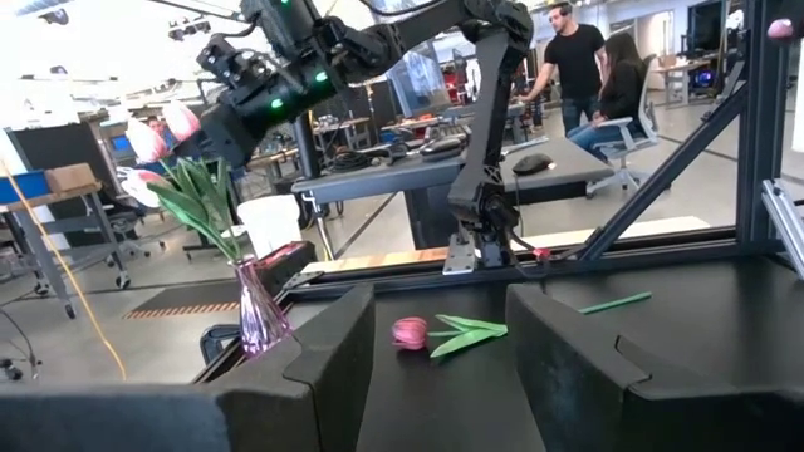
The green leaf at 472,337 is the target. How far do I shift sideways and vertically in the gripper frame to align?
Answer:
right by 7.1 cm / down by 23.7 cm
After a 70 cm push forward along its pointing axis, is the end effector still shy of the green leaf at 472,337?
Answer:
no
